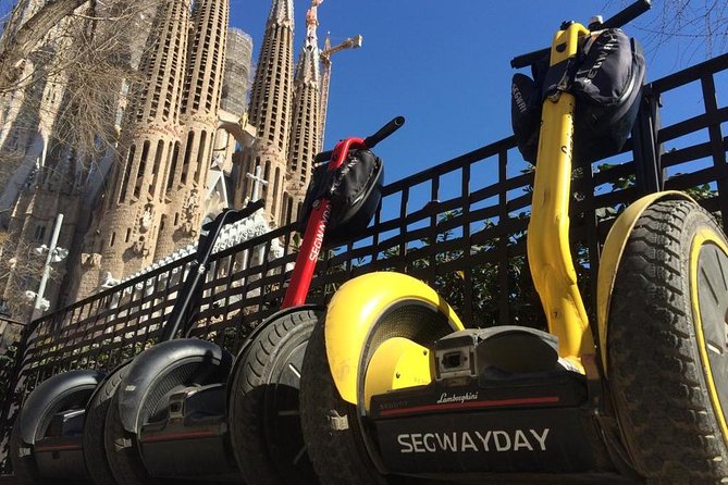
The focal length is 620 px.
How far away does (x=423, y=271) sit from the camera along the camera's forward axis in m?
3.18

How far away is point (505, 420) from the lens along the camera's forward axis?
148 centimetres

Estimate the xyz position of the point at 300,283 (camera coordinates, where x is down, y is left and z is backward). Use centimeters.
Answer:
(20, 31, -302)

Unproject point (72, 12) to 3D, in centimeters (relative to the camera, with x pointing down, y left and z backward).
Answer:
(-268, 339, -717)

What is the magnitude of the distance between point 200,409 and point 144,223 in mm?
48272

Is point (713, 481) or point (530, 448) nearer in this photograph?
point (713, 481)

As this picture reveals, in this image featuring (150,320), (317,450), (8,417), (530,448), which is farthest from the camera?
(8,417)

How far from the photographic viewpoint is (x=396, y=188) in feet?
11.9

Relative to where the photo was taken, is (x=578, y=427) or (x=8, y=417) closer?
(x=578, y=427)

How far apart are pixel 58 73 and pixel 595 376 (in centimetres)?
797

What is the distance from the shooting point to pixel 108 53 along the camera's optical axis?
8141mm

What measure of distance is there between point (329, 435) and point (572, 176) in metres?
1.61

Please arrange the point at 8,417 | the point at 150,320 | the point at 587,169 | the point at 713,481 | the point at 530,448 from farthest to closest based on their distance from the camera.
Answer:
the point at 8,417 > the point at 150,320 > the point at 587,169 > the point at 530,448 > the point at 713,481

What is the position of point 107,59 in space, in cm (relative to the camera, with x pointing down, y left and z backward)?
(-246, 344, -827)

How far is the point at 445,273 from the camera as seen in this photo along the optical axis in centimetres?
310

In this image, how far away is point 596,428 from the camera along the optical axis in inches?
53.9

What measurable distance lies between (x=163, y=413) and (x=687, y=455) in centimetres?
224

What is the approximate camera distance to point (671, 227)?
1449 mm

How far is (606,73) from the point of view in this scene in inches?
79.5

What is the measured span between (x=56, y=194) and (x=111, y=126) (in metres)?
53.3

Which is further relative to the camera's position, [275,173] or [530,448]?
[275,173]

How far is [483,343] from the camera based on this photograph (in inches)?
62.7

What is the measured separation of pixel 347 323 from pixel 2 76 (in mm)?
6551
